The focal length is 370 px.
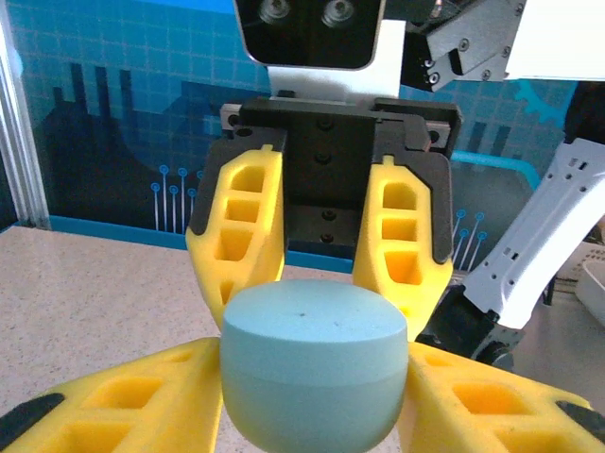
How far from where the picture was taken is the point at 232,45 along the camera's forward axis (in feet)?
1.936

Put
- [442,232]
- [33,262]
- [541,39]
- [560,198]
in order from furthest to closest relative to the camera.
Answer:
[33,262], [560,198], [541,39], [442,232]

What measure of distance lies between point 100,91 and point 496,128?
687 mm

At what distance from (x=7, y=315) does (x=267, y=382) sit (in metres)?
0.593

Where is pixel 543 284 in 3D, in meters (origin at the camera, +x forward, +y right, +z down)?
(0.374, 0.247, 0.060)

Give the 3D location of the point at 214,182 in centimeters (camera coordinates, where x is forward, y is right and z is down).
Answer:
(11.9, -2.9, -1.4)

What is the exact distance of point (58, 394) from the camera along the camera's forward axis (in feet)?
0.205

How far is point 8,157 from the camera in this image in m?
0.665

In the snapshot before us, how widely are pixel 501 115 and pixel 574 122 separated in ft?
0.915

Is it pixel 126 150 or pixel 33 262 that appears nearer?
pixel 33 262

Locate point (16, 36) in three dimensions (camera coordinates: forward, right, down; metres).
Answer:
(0.603, -0.472, -0.314)

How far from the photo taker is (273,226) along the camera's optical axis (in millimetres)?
117

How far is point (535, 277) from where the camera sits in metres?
0.367

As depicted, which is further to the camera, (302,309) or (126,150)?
(126,150)

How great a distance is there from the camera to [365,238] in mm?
113

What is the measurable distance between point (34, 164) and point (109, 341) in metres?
0.431

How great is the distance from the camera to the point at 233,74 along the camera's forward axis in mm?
610

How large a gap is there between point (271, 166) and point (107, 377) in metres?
0.076

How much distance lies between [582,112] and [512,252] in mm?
148

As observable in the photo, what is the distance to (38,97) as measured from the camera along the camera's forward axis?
64.7 centimetres

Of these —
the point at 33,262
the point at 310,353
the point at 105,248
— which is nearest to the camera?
the point at 310,353

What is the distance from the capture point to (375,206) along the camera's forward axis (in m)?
0.113

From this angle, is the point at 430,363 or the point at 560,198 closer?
the point at 430,363
